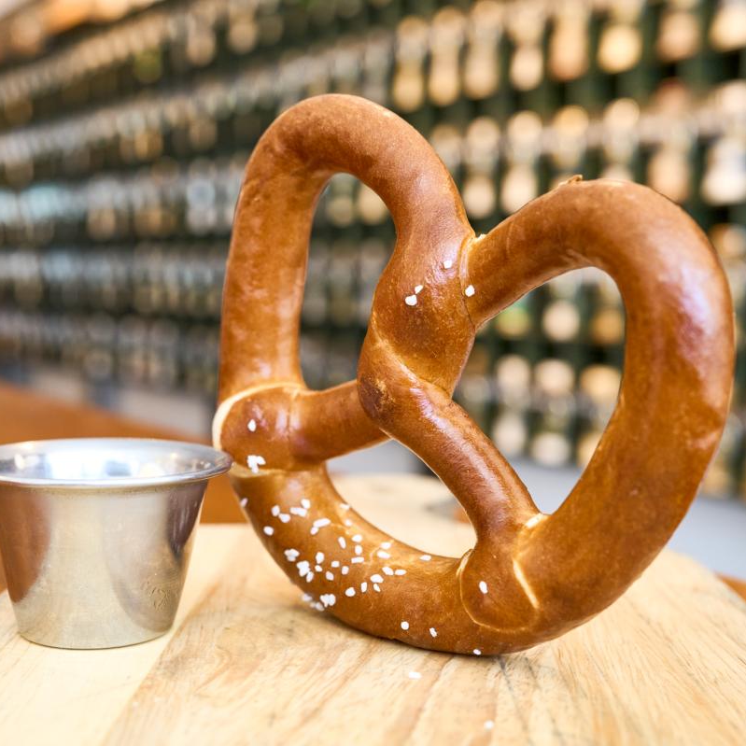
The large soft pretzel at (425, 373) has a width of 5 in.
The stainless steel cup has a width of 2 in.
